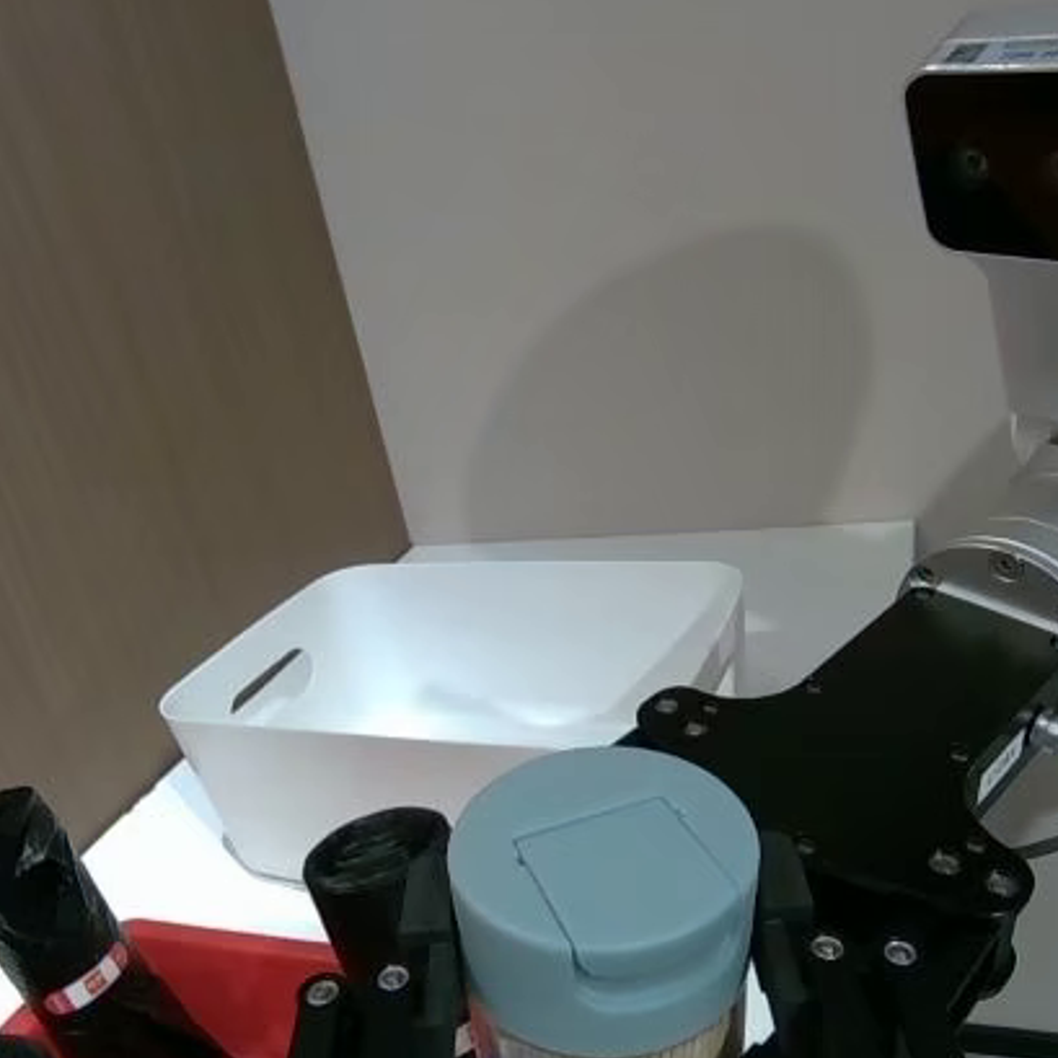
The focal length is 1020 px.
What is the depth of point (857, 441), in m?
0.86
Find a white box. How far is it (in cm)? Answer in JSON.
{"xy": [402, 684], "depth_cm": 72.1}
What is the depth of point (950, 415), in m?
0.83
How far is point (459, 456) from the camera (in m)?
0.97
